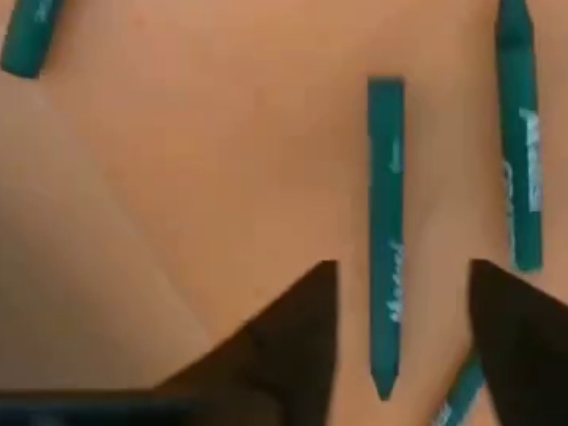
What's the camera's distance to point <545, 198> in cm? 11.3 cm
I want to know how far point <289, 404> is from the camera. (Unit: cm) 6.3 cm
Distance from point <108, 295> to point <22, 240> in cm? 2.6 cm
